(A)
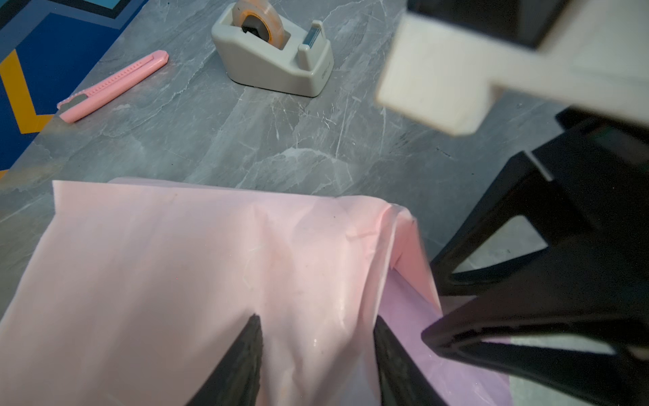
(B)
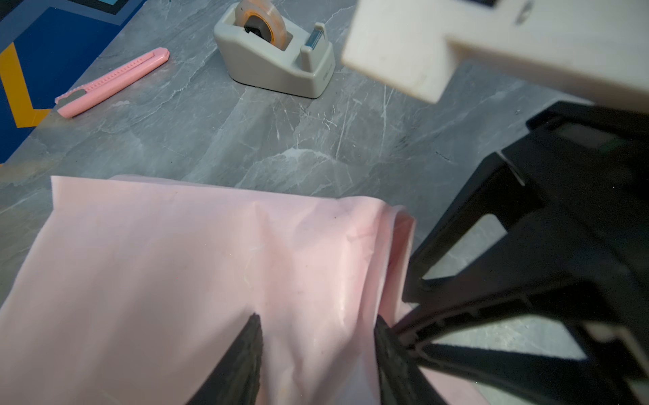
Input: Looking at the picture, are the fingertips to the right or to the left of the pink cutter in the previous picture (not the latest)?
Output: right
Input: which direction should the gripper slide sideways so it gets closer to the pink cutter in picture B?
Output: left
